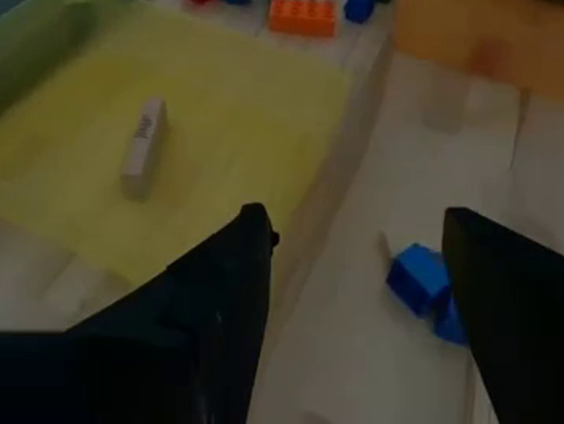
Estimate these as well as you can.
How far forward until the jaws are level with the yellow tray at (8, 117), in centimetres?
27.9 centimetres.
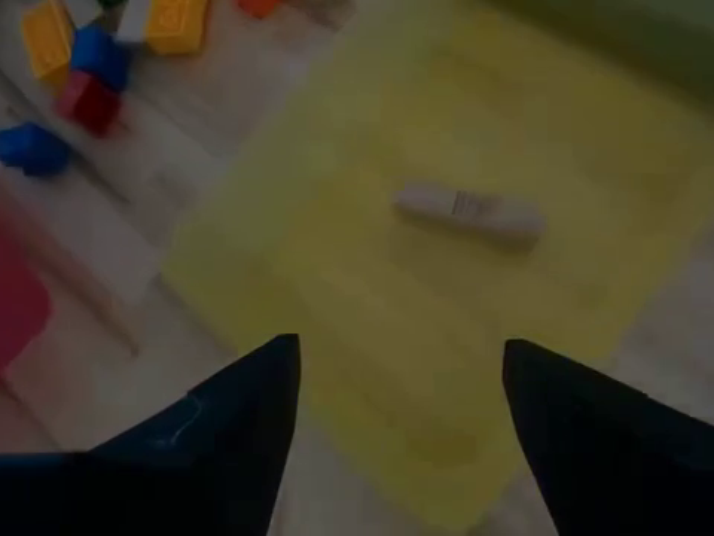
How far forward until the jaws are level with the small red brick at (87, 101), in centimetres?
25.1 centimetres.
